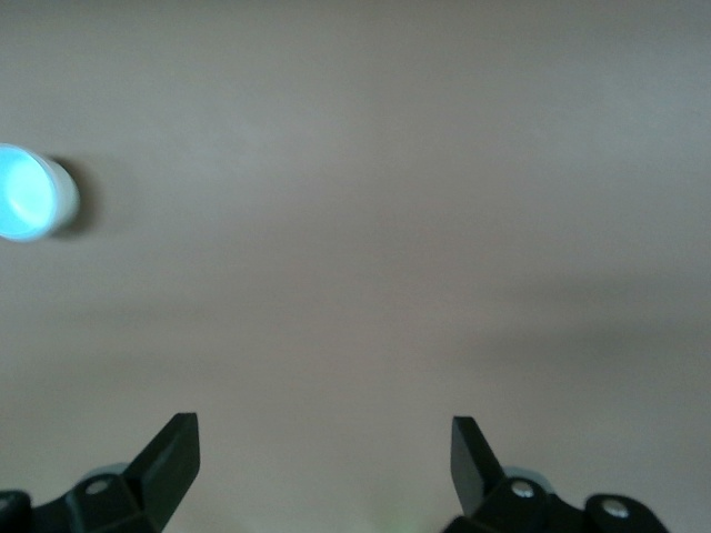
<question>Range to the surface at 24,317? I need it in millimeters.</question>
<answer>666 mm</answer>
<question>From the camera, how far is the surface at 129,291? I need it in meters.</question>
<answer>0.642 m</answer>
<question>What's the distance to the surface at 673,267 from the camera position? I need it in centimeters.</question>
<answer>56.3 cm</answer>
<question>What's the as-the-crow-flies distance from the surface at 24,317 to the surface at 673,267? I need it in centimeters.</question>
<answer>94.8 cm</answer>
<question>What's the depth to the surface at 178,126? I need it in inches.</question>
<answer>23.3 in</answer>
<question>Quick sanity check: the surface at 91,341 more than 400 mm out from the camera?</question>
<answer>Yes</answer>
